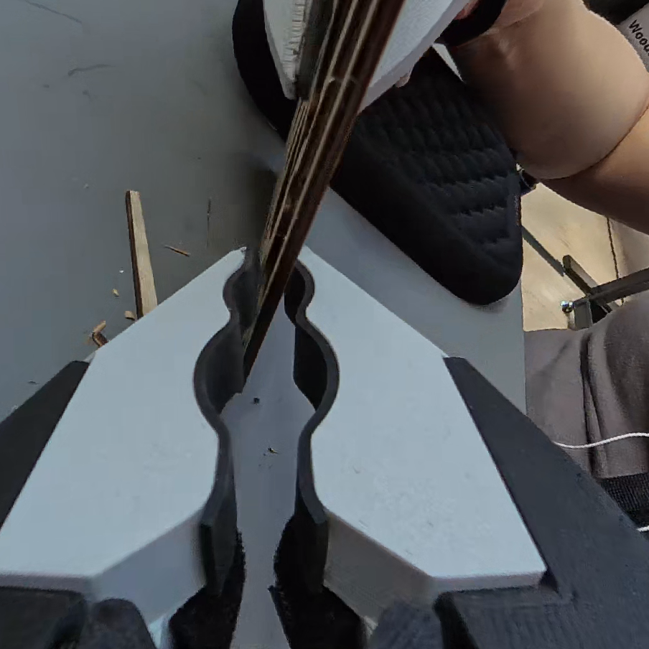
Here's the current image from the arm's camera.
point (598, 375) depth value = 35 centimetres
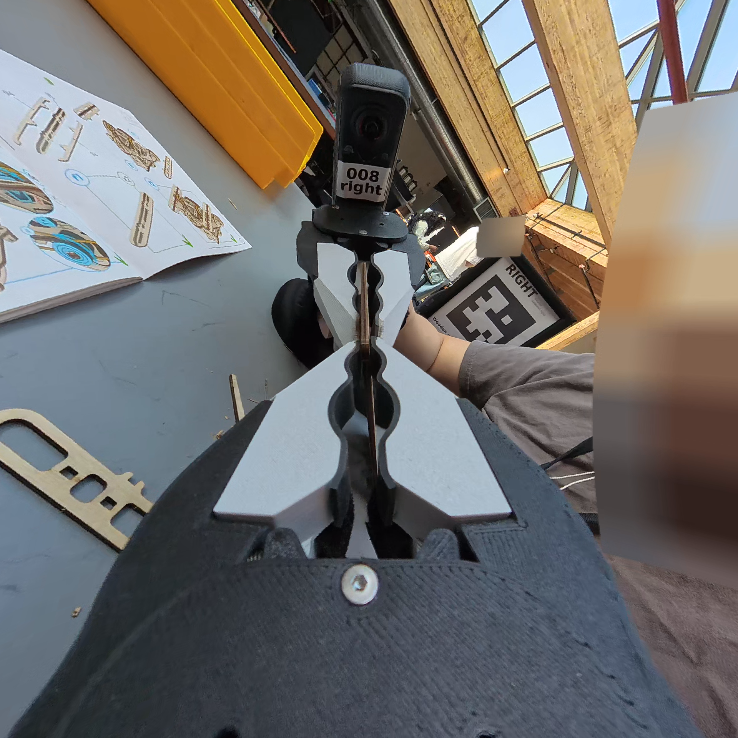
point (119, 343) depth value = 15 centimetres
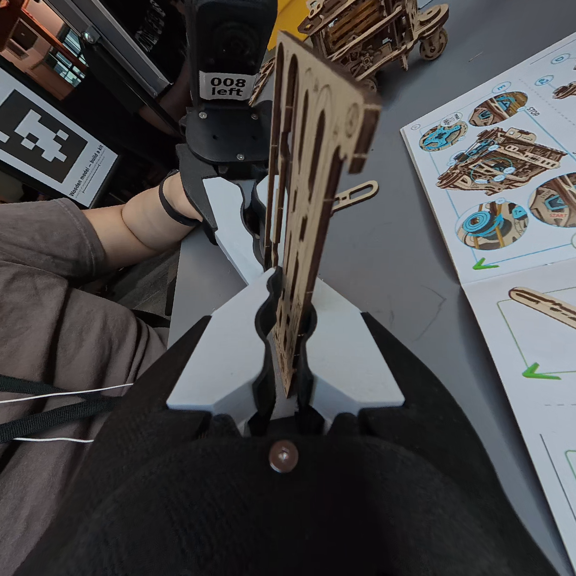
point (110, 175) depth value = 73 centimetres
